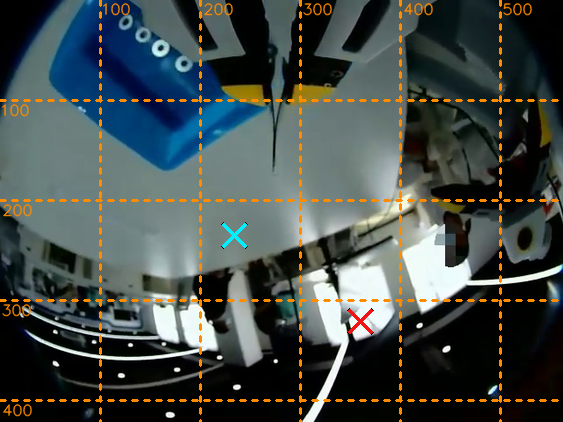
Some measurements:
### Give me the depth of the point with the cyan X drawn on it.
484 mm.

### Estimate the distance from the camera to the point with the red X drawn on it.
2990 mm.

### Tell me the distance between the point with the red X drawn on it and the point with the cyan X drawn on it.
3968 mm.

